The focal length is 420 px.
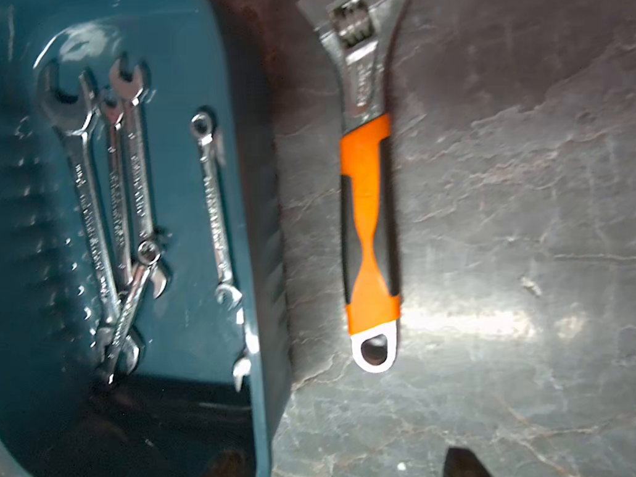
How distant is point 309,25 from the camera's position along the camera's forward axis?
0.635 ft

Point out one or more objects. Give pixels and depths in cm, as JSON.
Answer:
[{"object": "orange-handled adjustable wrench", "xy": [367, 210], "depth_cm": 19.2}]

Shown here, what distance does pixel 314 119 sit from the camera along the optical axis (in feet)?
0.668

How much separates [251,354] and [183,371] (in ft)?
0.405

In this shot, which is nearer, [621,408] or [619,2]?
[619,2]

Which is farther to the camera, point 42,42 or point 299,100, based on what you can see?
point 42,42

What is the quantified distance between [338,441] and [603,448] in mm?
141

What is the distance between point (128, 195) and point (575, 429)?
26.9cm

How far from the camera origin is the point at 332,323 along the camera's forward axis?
0.755 ft

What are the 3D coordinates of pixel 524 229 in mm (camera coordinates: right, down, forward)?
(96, -4, 187)

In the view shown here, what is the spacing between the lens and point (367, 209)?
0.192m

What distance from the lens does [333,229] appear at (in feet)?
0.707

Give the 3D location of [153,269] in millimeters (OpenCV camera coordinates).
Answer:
(-97, 17, 252)

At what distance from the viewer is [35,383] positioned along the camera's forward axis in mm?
250

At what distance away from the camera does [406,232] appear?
0.670 ft

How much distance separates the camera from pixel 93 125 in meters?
0.240

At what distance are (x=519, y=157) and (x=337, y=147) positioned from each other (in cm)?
8.3

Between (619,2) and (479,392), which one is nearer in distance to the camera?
(619,2)
